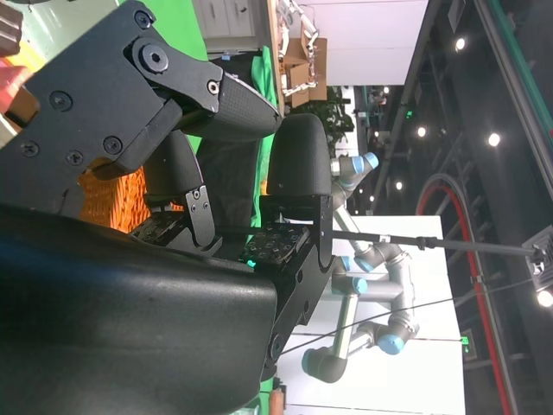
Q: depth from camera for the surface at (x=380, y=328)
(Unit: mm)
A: 1647 millimetres from the camera.
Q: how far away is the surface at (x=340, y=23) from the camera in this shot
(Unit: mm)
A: 2331 millimetres.
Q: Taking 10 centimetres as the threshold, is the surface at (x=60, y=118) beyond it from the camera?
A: no
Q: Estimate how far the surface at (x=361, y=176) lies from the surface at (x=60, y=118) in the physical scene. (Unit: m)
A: approx 1.410 metres
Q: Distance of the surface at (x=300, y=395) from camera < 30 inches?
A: no
